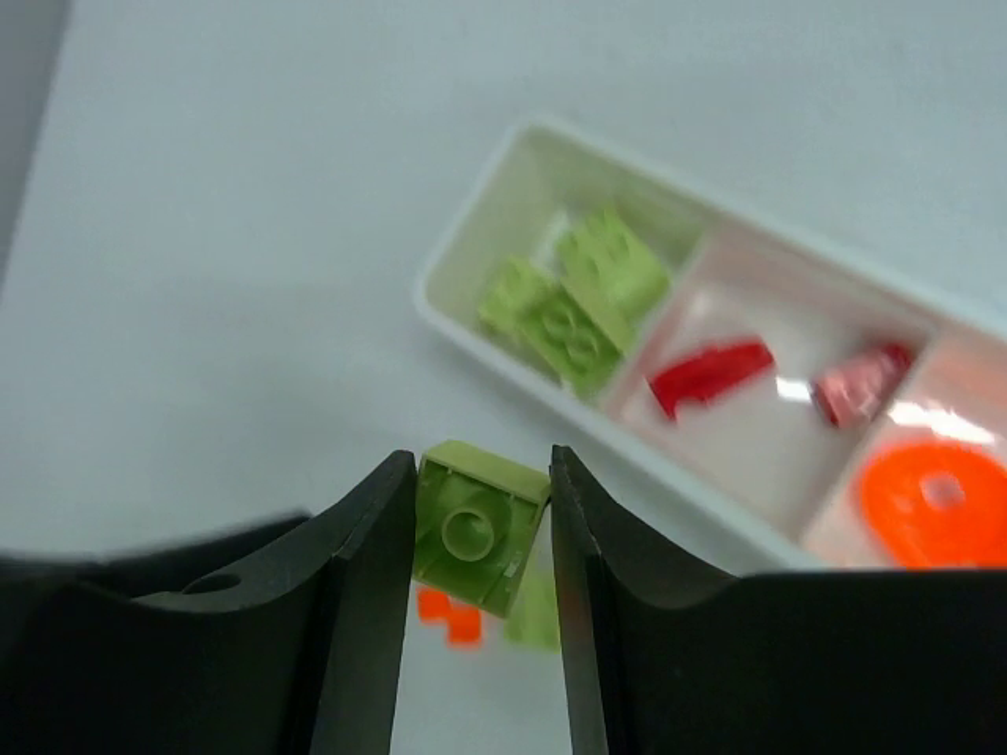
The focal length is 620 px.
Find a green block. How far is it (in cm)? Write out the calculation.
Pixel: (480, 502)
Opposite edges: (447, 592), (493, 455)
Size in pixels = sqrt((493 - 447)**2 + (592 - 455)**2) = 145 px
True size ~ 3.5 cm
Distance = focal length * true size / size in pixels = 620 * 3.5 / 145 = 15.0 cm
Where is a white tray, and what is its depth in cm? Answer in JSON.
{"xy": [757, 460], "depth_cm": 25.6}
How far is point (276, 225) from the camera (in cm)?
38.1
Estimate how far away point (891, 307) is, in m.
0.207
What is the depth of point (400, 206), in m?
0.348
